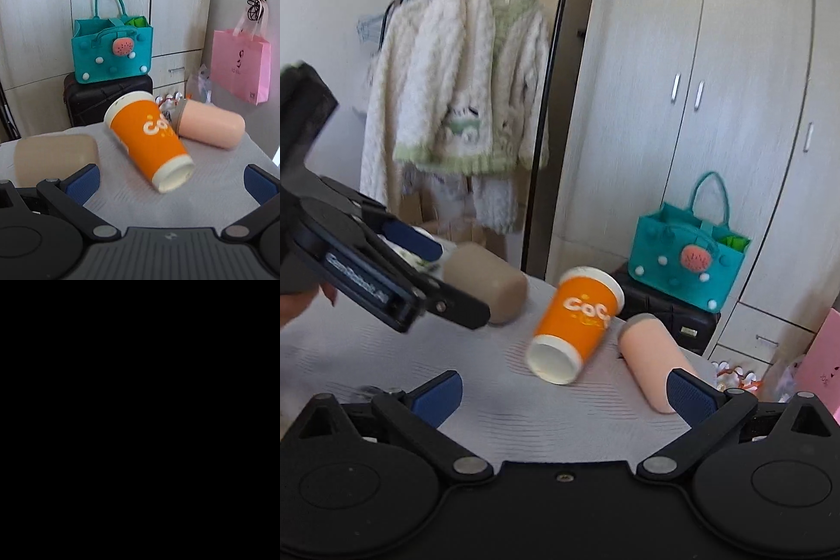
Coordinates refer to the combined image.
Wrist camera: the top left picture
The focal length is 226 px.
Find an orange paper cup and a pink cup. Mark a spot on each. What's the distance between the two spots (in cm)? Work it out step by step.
Orange paper cup: at (150, 140), depth ≈ 27.9 cm
Pink cup: at (212, 126), depth ≈ 34.4 cm
Gap across the image ≈ 9.1 cm
Depth gap = 34.4 − 27.9 = 6.5 cm
Straight-line distance = √(gap across the image² + depth gap²) = √(9.1² + 6.5²) = 11.2 cm
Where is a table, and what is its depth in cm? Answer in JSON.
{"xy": [212, 199], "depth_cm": 28.4}
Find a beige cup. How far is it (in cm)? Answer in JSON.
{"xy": [55, 156], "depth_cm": 23.4}
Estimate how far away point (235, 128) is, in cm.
33.9
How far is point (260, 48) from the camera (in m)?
0.763
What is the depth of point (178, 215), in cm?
26.1
